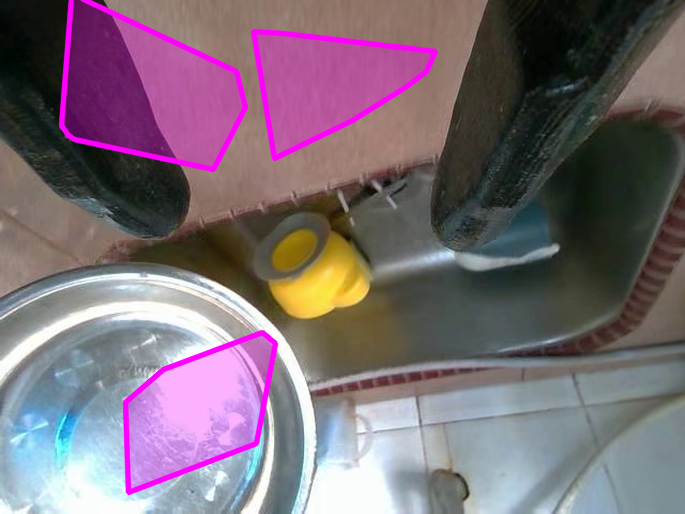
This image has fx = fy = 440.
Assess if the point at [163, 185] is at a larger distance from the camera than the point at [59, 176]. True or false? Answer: true
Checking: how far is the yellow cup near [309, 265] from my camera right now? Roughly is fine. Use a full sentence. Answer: The distance between the lens and the yellow cup near [309, 265] is 0.46 m.
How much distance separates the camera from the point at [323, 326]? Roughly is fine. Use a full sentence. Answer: Relative to the camera, the point at [323, 326] sits at a depth of 0.56 m.
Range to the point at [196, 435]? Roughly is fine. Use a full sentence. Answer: Relative to the camera, the point at [196, 435] sits at a depth of 0.20 m.
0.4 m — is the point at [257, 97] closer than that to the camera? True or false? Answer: true
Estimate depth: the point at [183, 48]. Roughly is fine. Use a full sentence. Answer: The point at [183, 48] sits 0.17 m from the camera.
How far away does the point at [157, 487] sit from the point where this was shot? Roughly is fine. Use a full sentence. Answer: The point at [157, 487] appears at a camera distance of 0.19 m.
